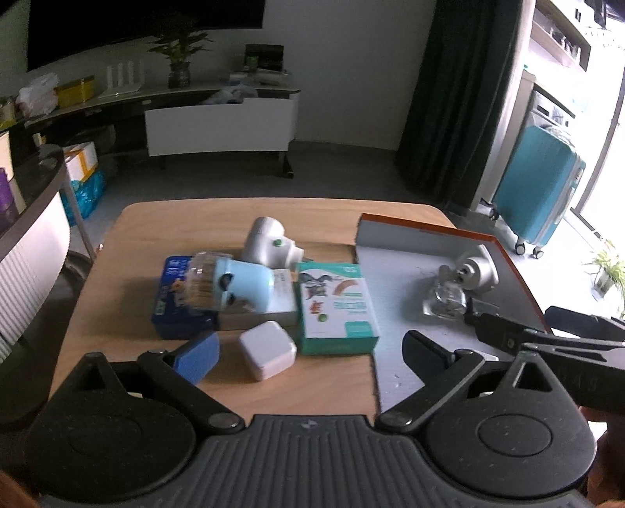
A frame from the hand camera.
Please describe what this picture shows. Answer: Black gripper jaws reach toward a wooden table holding small boxes, white and blue objects and a shallow grey tray, with a cabinet, a dark curtain and a suitcase in the room behind.
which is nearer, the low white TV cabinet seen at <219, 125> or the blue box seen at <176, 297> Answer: blue box
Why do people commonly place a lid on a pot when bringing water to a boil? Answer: A lid traps heat and steam, so the water boils sooner.
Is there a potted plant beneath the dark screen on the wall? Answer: Yes, there is.
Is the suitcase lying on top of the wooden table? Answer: No, the suitcase is standing on the floor near the bright window.
